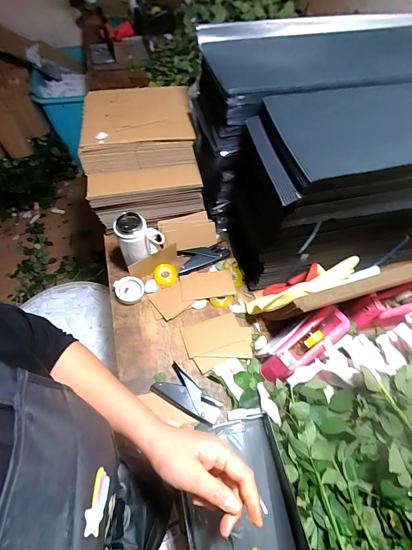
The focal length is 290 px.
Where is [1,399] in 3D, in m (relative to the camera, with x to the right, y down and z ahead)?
(-0.158, 0.096, 0.224)

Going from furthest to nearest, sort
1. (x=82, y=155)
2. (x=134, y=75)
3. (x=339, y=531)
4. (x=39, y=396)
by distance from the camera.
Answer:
(x=134, y=75)
(x=82, y=155)
(x=339, y=531)
(x=39, y=396)

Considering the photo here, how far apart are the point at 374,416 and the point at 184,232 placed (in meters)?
0.599

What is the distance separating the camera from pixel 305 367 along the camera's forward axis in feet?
1.971

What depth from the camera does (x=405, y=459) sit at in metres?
0.470

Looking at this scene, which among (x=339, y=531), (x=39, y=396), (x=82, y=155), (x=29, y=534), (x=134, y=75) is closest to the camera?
(x=29, y=534)

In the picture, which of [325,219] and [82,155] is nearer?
[325,219]

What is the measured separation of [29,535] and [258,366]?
52.7cm

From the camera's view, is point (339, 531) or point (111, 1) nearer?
point (339, 531)

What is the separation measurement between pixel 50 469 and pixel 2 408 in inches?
2.41

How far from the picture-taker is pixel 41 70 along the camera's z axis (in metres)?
1.964

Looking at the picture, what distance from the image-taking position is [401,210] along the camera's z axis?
0.559m

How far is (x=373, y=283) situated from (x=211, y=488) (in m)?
0.445

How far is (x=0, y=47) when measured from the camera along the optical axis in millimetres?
1844

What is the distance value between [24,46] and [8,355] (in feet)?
7.839

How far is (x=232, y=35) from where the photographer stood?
0.665m

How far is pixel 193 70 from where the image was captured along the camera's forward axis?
1.285 m

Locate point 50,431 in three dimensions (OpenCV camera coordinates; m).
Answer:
(-0.129, 0.131, 0.240)

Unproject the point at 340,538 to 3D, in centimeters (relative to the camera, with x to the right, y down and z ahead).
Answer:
(21.3, 41.7, 44.9)

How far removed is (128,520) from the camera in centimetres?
37.7

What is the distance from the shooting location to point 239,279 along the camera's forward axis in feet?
2.609

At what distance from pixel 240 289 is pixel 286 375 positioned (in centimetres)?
26.3

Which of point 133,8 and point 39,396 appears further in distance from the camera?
point 133,8
